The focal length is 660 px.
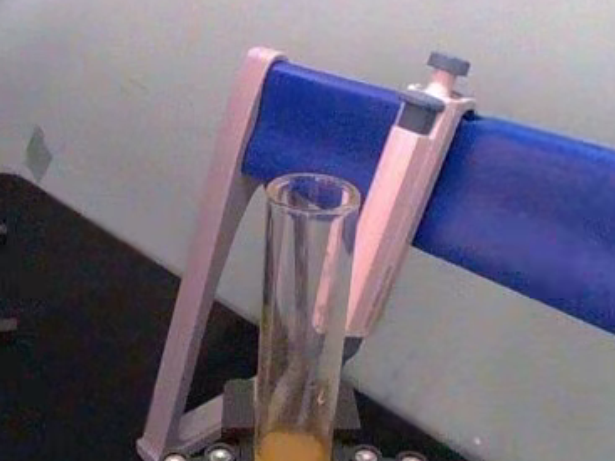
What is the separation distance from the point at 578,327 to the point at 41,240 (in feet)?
1.789

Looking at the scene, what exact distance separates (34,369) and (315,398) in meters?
0.448

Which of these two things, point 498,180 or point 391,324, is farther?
point 391,324

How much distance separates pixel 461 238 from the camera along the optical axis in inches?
12.06

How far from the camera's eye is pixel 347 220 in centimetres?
11.5

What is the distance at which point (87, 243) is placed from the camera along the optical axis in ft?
2.352

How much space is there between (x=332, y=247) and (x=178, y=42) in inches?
20.53

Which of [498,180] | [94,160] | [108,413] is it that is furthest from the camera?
[94,160]

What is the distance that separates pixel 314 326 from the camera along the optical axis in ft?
0.401

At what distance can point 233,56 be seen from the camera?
0.550 meters

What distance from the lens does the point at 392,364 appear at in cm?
52.0

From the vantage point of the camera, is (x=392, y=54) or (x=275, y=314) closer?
(x=275, y=314)

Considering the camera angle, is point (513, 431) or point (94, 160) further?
point (94, 160)

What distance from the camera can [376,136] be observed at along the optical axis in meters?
0.337

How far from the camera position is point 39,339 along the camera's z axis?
1.805ft

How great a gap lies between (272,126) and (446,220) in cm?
12.2

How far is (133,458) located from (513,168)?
0.317m

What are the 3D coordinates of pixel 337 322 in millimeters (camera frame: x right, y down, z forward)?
(5, 17, 125)

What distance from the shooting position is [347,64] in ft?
1.556

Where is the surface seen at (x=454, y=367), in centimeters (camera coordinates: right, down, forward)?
(10.4, 9.7, 48.4)

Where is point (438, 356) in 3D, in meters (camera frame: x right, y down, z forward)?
(0.093, 0.090, 0.490)

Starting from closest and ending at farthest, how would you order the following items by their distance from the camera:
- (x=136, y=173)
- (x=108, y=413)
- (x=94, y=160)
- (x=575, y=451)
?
1. (x=575, y=451)
2. (x=108, y=413)
3. (x=136, y=173)
4. (x=94, y=160)

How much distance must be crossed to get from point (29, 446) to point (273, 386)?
1.244 feet
